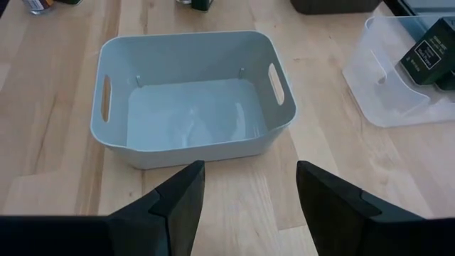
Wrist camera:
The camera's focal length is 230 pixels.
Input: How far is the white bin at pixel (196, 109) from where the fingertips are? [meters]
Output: Straight-line range from the fingertips to the white bin at pixel (196, 109): 0.217 meters.
